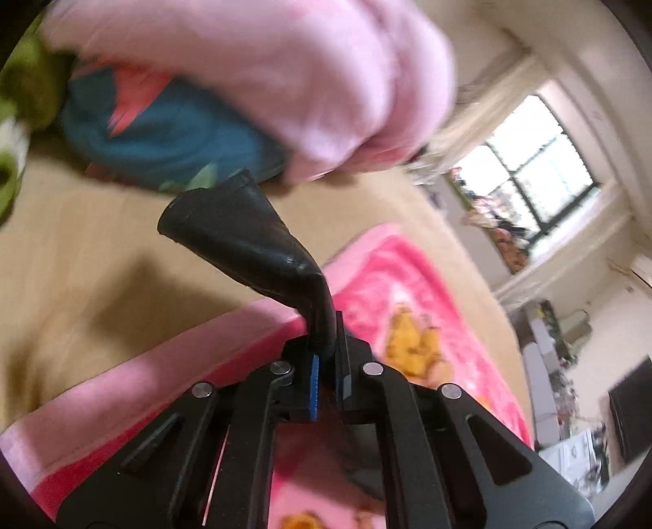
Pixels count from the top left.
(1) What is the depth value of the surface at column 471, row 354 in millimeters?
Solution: Approx. 554 mm
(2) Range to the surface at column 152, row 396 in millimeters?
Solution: Approx. 131 mm
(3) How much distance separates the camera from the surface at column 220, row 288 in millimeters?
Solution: Approx. 243 mm
